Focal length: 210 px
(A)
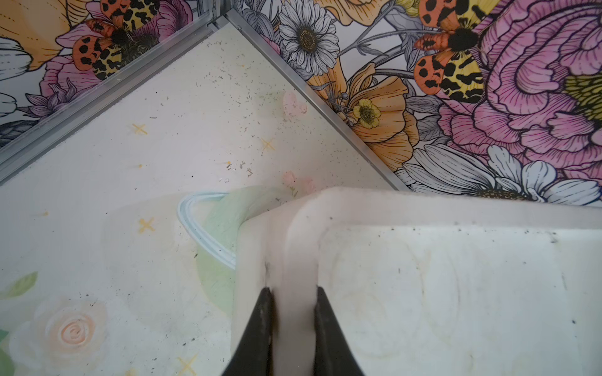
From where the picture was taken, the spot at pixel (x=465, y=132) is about 12.6 in away.
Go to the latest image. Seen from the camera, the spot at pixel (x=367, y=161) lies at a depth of 17.4 in.
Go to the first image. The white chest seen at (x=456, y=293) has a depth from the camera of 5.3 in.
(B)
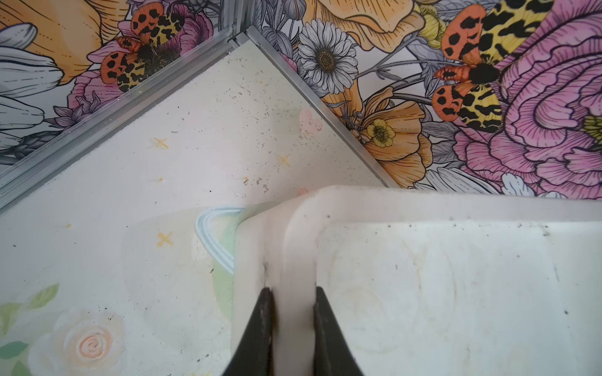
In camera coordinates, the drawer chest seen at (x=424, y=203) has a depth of 3.9 in.
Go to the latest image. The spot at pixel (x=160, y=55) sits 13.6 in from the camera.
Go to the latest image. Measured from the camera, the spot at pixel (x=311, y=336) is 2.8 in away.
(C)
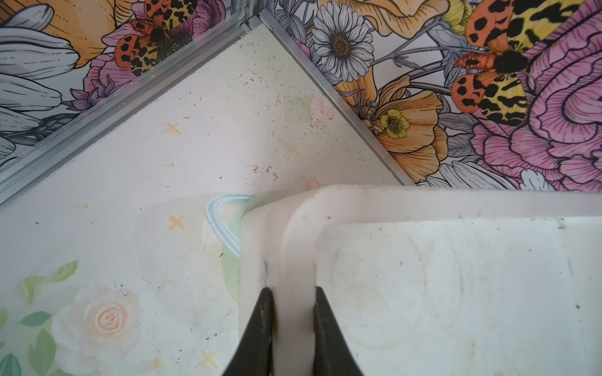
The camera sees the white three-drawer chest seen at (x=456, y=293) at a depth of 5.8 in.
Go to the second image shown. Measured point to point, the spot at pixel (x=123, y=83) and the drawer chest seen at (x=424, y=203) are 16.8 in apart.
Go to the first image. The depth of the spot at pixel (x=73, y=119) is 12.0 in.
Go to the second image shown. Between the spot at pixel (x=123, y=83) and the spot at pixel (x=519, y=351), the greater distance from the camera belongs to the spot at pixel (x=123, y=83).
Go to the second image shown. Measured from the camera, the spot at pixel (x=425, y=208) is 3.9 in away.
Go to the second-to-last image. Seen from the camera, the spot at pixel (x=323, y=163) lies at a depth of 16.0 in.
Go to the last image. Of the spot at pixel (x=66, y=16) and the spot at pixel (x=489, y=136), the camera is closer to the spot at pixel (x=66, y=16).
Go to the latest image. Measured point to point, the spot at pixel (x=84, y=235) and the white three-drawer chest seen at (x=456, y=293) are 16.3 in apart.
